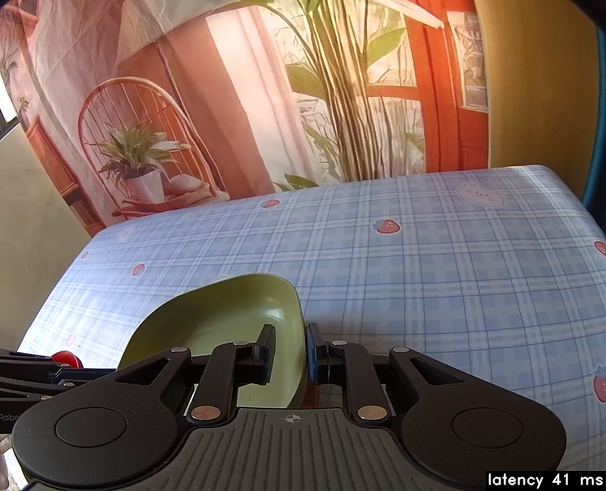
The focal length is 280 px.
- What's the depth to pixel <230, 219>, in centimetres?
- Looks like 40.3cm.
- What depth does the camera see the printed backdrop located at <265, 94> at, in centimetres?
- Roughly 39.3cm from the viewpoint.
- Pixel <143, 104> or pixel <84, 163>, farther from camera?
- Pixel <84, 163> is more distant.
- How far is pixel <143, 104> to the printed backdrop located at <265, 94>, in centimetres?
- ~26.3cm
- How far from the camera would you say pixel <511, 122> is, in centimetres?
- Estimated at 28.8cm.
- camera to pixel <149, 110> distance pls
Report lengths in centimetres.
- Roughly 45.2cm.
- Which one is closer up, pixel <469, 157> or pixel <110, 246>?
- That would be pixel <469, 157>.
